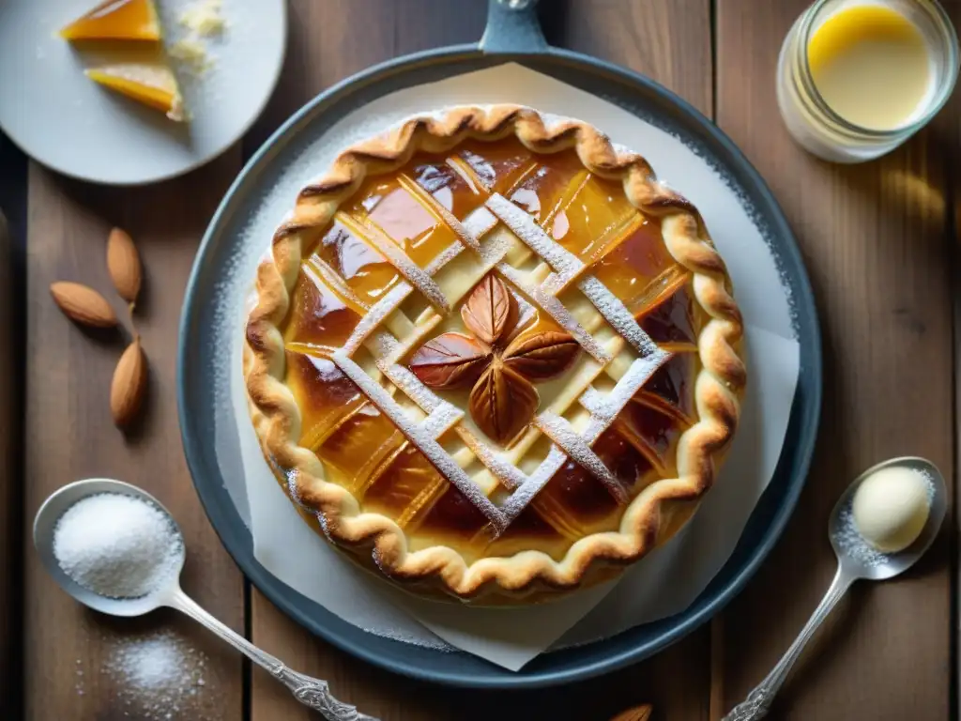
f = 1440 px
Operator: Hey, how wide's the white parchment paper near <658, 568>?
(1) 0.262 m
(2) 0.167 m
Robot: (2)
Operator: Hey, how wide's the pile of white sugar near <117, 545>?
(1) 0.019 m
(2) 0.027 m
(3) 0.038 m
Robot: (3)
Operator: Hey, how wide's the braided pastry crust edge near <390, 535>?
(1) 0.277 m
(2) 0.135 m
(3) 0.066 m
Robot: (2)
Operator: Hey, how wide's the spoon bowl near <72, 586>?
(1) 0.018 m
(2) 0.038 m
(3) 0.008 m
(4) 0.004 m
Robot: (2)
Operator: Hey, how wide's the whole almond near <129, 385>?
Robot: 0.010 m.
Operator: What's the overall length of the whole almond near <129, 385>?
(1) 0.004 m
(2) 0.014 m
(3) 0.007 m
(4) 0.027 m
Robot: (4)
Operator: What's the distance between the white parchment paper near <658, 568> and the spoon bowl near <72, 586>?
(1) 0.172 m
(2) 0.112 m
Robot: (1)
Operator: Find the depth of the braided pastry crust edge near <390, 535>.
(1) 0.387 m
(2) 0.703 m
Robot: (1)
